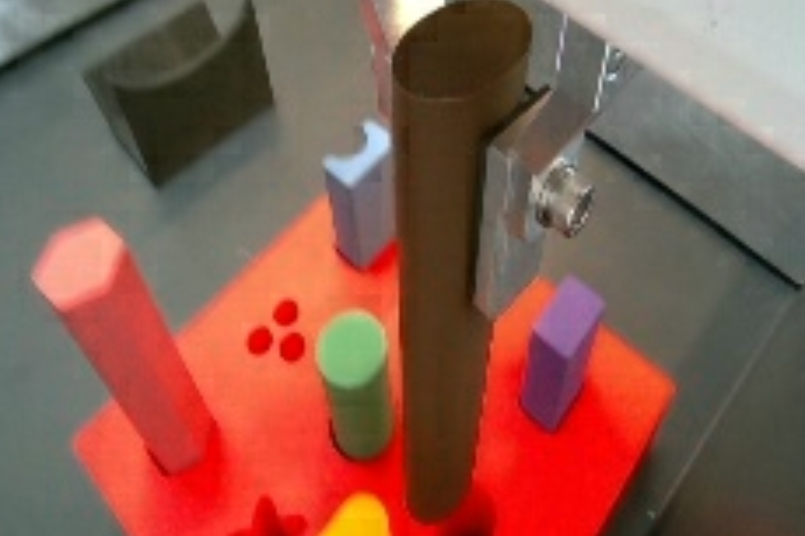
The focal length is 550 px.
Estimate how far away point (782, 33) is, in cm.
6.6
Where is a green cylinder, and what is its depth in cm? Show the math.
Pixel: (358, 387)
Edge pixels: (328, 387), (388, 383)
Apparent span = sqrt((388 - 328)^2 + (387 - 383)^2) = 60 px
Real span: about 2.7 cm
Depth = focal length * real span / apparent span = 550 * 2.7 / 60 = 24.8 cm
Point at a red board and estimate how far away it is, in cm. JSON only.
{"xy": [201, 527], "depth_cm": 26.4}
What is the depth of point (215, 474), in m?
0.28
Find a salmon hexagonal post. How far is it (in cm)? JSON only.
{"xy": [124, 345], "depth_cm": 21.9}
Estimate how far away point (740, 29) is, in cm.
6.9
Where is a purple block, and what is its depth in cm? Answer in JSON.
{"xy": [561, 352], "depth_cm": 24.2}
